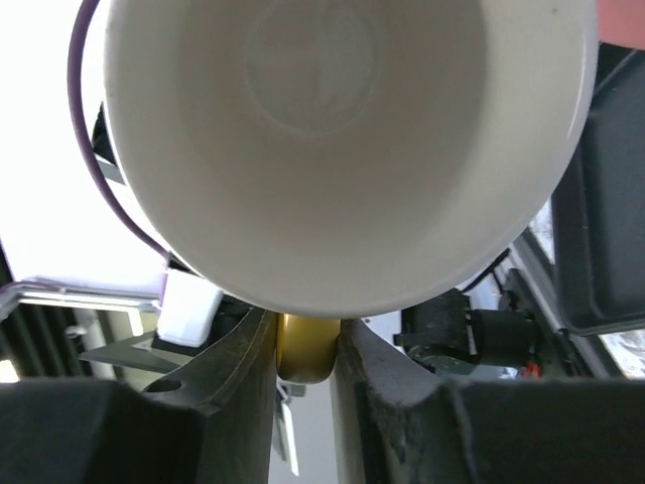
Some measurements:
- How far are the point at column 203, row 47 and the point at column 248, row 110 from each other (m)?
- 0.018 metres
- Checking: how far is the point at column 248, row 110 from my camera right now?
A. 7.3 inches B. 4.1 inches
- B.
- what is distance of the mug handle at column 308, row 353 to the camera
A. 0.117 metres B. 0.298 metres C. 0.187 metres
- A.
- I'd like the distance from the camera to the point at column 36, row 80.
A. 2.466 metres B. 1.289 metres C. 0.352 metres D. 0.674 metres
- D.
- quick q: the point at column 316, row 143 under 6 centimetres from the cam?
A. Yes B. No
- B.
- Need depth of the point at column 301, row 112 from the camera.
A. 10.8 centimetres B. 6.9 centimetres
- A.
